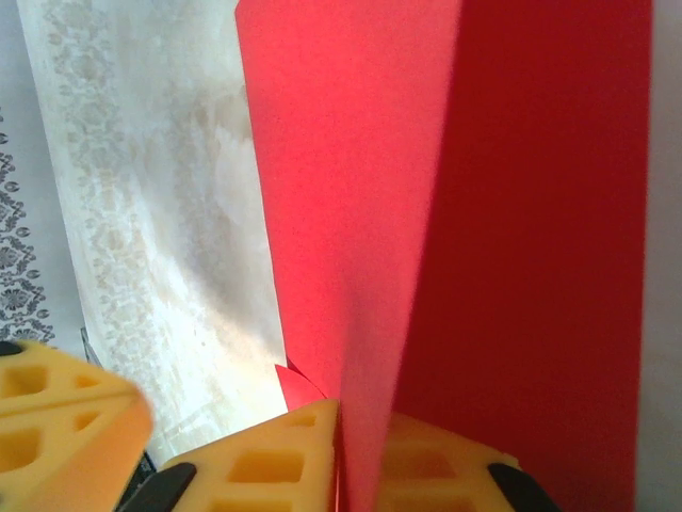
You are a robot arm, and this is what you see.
Input: Operator question: how far should I jog the arm left/right and up/down to center on the red paper near (451, 148)?
Output: 0.7 inches right and 2.3 inches up
